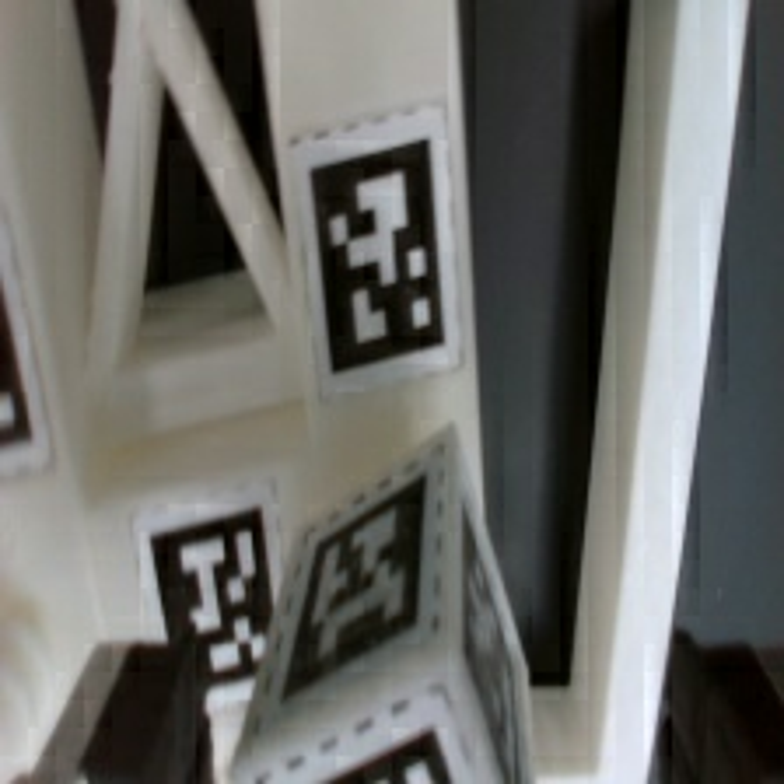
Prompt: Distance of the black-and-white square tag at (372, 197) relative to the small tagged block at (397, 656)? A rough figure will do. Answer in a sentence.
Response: The segment joining the small tagged block at (397, 656) and the black-and-white square tag at (372, 197) has a length of 2 inches.

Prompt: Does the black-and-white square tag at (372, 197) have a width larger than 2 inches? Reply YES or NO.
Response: NO

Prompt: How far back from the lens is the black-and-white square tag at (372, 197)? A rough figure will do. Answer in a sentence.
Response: In this image, the depth of the black-and-white square tag at (372, 197) is roughly 4 inches.

